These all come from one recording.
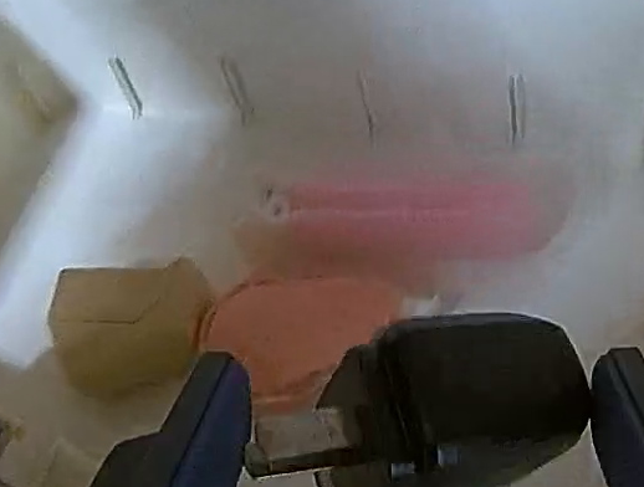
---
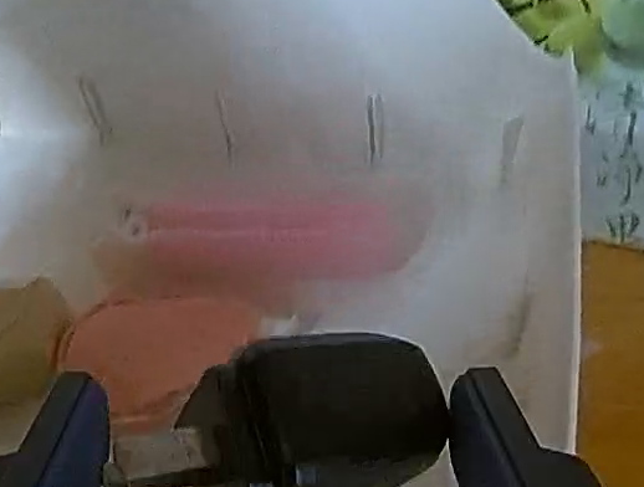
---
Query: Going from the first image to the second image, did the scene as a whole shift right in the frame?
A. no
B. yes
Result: A
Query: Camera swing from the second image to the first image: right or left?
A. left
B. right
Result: A
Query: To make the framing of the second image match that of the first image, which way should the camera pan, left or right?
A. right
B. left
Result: B
